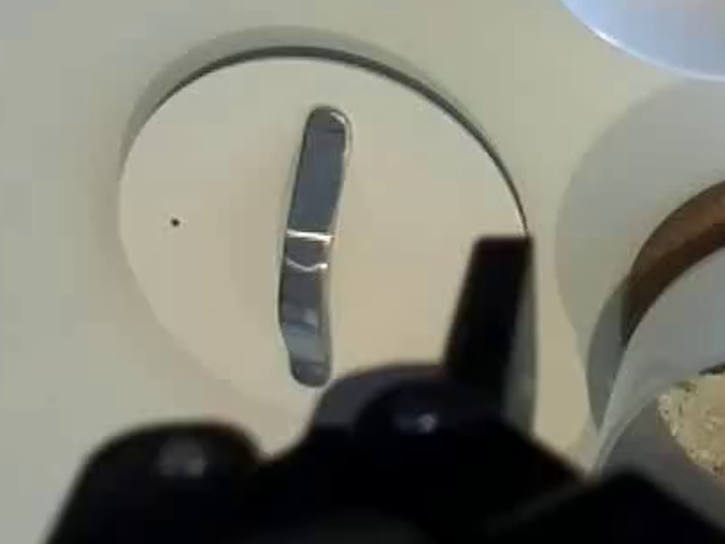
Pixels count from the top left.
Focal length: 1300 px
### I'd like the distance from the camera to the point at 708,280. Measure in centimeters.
Around 54.2 cm.

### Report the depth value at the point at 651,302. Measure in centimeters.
That's 60.5 cm.

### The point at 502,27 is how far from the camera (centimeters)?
The point at 502,27 sits about 57.1 cm away.

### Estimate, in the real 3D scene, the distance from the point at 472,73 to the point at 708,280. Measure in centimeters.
I get 14.3 cm.

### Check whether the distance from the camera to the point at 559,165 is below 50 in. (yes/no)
Yes

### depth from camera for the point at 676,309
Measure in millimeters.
Roughly 547 mm.

